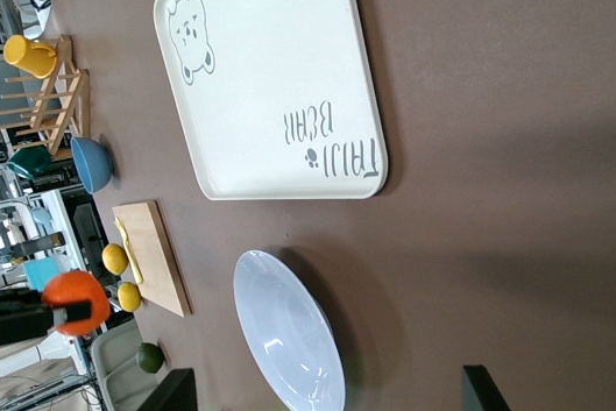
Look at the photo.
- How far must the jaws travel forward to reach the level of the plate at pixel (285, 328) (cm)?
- 39.2 cm along the approach axis.
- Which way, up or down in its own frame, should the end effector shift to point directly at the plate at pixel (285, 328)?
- Shift down.
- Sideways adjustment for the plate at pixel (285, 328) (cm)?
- Probably 8.0 cm left.
